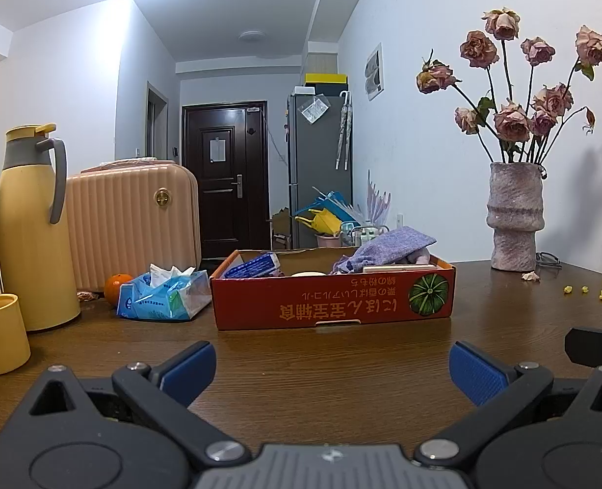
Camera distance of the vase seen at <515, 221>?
approximately 27.1 inches
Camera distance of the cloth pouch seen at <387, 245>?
approximately 21.1 inches
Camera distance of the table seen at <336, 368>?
approximately 14.3 inches
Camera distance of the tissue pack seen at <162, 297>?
approximately 20.3 inches
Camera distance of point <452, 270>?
approximately 18.5 inches
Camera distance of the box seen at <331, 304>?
approximately 18.6 inches
